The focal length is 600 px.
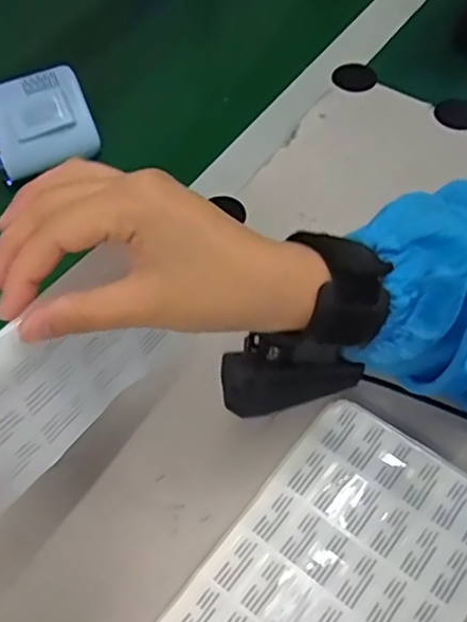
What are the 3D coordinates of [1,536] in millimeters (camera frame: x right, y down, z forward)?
(-124, 121, 303)

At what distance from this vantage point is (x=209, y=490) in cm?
33.6

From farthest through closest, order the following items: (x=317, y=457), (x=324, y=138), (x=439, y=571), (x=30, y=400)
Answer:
(x=324, y=138)
(x=317, y=457)
(x=439, y=571)
(x=30, y=400)

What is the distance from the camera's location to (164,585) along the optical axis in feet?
0.99

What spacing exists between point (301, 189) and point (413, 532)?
0.27 meters

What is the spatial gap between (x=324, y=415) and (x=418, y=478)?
0.06m

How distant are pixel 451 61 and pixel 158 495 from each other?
47.4 cm

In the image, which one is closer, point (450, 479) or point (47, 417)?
point (47, 417)

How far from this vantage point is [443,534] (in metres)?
0.31

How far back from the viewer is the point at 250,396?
0.28 metres

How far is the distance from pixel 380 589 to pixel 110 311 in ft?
0.66

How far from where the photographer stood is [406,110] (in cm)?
52.5

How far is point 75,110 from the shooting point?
1.551ft

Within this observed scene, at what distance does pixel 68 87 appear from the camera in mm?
473

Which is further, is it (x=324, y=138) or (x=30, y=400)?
(x=324, y=138)

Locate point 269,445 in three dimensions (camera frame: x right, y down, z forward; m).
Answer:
(0.021, 0.082, 0.349)

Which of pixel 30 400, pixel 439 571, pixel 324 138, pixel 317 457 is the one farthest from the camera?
pixel 324 138

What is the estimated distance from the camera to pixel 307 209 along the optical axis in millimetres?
456

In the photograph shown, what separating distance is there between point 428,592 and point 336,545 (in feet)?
0.17

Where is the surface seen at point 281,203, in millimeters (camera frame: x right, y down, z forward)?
(35, -79, 462)

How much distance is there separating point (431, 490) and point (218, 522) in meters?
0.12

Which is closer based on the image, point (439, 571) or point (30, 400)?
point (30, 400)

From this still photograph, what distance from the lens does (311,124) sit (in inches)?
19.80
